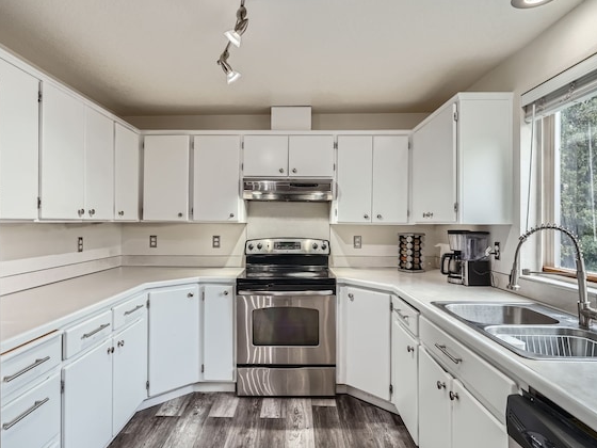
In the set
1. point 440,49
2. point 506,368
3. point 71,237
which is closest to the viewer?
point 506,368

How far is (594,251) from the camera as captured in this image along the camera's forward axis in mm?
1603

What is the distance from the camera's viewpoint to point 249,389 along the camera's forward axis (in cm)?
250

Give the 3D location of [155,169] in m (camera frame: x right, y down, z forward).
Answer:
(-1.25, -0.48, 2.80)

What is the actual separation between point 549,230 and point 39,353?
258 centimetres

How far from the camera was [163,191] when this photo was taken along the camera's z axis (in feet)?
9.20

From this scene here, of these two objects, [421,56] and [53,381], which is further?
[421,56]

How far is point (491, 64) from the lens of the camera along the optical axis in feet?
7.16

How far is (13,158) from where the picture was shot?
1.49 m

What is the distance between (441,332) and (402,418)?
3.28 feet

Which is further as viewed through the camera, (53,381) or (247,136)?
(247,136)

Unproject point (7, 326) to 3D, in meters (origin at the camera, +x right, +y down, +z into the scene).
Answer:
(-1.17, 0.41, 1.27)

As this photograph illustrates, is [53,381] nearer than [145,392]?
Yes

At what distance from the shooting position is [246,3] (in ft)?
5.02

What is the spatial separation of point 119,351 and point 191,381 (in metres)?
0.74

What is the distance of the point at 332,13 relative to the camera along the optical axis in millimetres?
1620

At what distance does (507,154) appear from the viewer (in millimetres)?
2012

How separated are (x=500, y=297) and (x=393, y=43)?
61.6 inches

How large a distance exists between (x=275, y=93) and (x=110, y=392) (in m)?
2.33

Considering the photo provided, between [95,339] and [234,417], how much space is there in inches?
44.1

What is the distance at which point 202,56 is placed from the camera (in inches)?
79.1

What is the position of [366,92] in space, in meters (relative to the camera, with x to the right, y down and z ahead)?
(0.53, -1.04, 2.62)

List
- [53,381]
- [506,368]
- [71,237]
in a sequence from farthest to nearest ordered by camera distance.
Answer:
[71,237]
[53,381]
[506,368]
